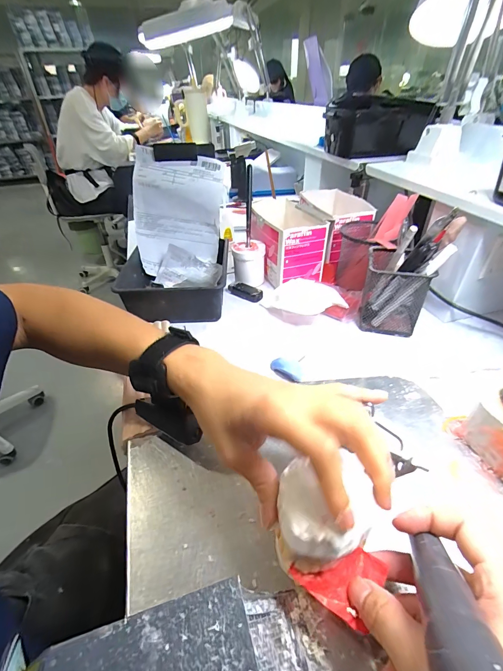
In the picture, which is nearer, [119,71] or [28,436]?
[28,436]

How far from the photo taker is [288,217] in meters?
0.573

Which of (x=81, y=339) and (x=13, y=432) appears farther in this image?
(x=13, y=432)

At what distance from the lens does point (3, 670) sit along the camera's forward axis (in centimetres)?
27.7

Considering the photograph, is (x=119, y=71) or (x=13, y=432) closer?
(x=13, y=432)

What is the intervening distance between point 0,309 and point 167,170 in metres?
0.347

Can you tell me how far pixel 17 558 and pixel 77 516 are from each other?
8.6 centimetres

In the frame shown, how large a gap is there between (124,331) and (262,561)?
21.5 centimetres

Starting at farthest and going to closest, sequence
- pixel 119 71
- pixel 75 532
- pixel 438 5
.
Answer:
pixel 119 71, pixel 438 5, pixel 75 532

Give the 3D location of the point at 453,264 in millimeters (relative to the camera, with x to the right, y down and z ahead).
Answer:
(270, -95, 423)

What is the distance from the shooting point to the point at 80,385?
1.566 m

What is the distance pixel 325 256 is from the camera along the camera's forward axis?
0.532 metres

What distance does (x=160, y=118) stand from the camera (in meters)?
1.930

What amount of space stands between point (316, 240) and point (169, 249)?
0.246m

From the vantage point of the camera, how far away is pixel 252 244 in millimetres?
529

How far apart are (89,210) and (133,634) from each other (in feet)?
7.307

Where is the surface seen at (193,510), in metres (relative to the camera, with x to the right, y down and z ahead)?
(-0.049, 0.148, 0.267)

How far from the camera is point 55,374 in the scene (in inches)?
60.02

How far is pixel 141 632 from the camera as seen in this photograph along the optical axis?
14.5 cm

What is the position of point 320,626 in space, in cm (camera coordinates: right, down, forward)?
(4.5, 19.0, 20.7)

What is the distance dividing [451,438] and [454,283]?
0.726 ft

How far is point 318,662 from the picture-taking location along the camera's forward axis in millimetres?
193

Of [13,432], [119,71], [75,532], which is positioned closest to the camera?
[75,532]
